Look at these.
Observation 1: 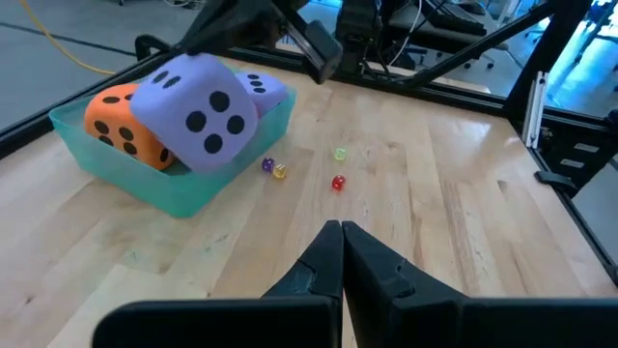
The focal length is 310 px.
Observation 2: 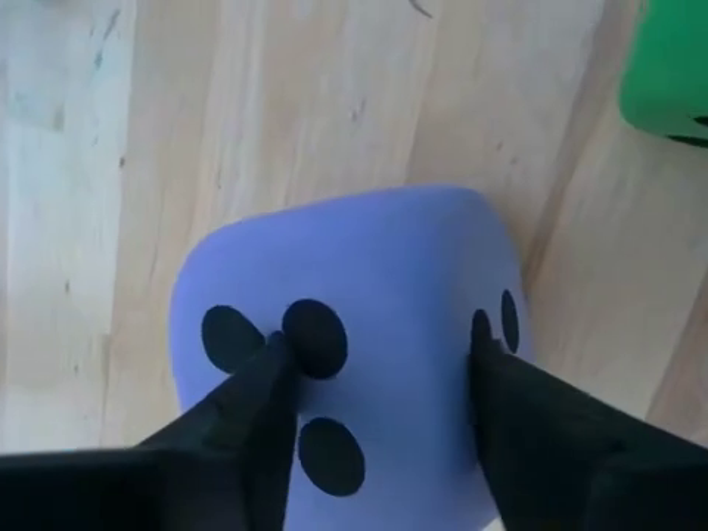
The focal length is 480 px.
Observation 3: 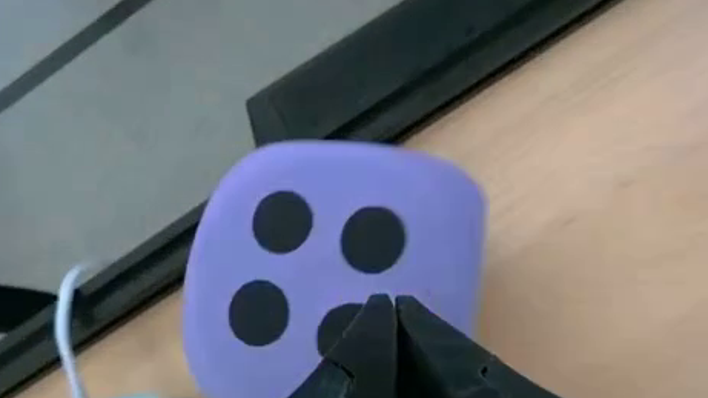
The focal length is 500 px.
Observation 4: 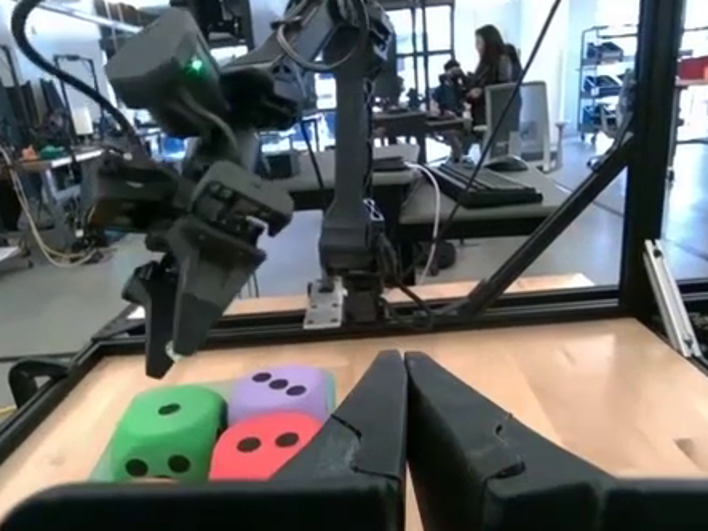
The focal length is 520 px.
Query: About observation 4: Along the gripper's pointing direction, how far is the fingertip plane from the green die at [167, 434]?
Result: 9.1 inches
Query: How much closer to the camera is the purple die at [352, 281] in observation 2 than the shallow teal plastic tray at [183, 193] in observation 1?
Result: 8.7 inches
